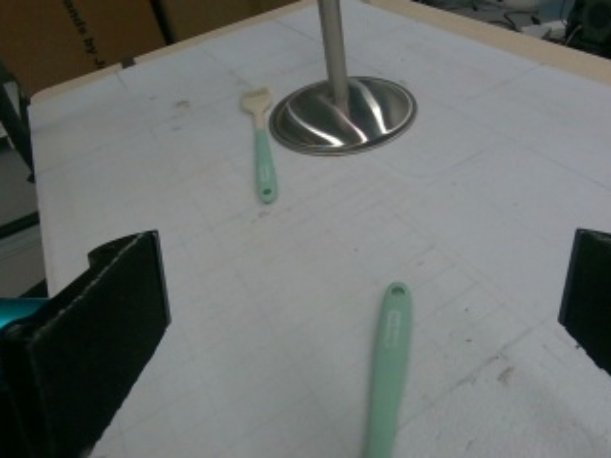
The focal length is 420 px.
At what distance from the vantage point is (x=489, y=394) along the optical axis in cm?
20.1

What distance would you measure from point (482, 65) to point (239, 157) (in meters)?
0.281

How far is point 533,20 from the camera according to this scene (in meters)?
1.986

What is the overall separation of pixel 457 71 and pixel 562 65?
108mm

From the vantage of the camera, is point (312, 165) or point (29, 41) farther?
point (29, 41)

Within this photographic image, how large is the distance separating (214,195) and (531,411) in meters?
0.270

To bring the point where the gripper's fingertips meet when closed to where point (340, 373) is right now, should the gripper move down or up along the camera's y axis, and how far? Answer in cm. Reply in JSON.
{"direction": "down", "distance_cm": 7.1}

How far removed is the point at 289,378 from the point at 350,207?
0.459 ft

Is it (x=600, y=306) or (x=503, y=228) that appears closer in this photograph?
(x=600, y=306)

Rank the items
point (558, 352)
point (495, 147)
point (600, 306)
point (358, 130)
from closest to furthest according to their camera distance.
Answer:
point (600, 306), point (558, 352), point (495, 147), point (358, 130)

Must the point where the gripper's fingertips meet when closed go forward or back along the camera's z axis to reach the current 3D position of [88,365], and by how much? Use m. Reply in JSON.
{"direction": "back", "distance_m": 0.048}

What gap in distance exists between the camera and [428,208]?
0.985 feet

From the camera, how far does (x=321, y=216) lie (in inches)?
12.31

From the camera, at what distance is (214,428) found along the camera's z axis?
0.700 feet

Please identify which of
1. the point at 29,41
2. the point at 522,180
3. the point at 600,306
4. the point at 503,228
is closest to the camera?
the point at 600,306

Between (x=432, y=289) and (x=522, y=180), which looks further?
(x=522, y=180)

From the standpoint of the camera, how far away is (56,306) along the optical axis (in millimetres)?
62

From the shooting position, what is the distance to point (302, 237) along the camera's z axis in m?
0.301

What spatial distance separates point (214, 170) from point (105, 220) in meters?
0.100

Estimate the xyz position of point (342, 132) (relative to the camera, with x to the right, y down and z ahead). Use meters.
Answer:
(0.034, -0.088, 0.379)

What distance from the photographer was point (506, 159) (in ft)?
1.066

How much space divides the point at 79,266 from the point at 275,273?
0.511 feet

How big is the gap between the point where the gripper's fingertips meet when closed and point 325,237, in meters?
0.185

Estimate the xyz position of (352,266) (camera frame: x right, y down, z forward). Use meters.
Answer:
(0.031, 0.025, 0.274)

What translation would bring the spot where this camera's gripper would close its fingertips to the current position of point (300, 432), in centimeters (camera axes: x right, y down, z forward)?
(-1.5, 9.4, 9.2)

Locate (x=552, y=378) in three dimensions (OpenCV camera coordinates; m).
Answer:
(0.123, 0.075, 0.201)

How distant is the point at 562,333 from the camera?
0.711ft
